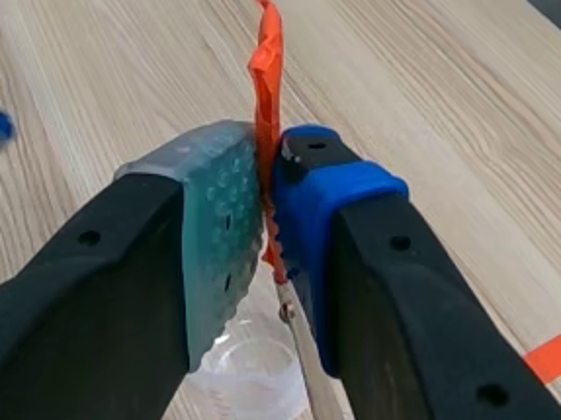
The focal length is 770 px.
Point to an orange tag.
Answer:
(268, 83)

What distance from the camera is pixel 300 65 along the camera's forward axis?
60.0 centimetres

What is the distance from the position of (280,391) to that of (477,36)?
0.334 m

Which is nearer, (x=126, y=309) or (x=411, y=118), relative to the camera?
(x=126, y=309)

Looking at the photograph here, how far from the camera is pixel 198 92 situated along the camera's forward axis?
0.589 metres

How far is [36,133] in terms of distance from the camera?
1.882ft

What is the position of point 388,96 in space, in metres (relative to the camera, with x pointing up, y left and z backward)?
(0.086, -0.082, -0.575)

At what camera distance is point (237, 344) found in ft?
1.513

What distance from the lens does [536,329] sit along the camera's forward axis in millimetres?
458

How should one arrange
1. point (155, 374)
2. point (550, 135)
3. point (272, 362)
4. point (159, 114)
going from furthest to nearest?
point (159, 114) > point (550, 135) > point (272, 362) > point (155, 374)

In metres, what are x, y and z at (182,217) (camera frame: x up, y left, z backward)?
(-0.001, 0.013, -0.104)

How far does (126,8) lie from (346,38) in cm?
19.1

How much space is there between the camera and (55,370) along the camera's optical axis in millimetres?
78

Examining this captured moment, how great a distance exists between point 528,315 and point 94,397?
0.416 m

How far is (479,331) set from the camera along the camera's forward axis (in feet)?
0.244

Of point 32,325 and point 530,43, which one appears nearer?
point 32,325

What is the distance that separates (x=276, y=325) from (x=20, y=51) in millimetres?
329

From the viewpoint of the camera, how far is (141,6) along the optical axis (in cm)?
65.1
